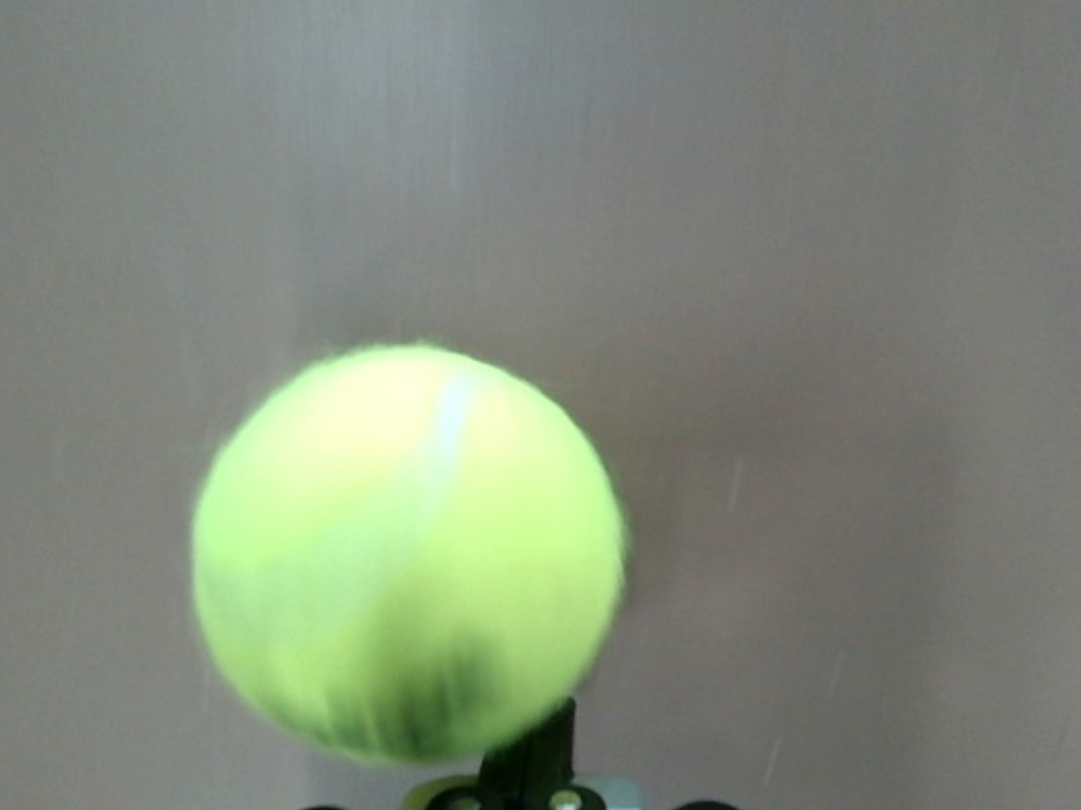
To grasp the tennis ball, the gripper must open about 8.1 cm.
